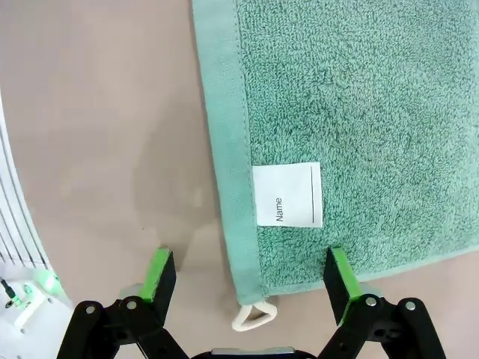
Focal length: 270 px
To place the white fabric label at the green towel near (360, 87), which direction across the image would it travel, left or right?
right
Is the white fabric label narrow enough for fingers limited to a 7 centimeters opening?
Yep
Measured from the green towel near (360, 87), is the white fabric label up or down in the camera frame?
down
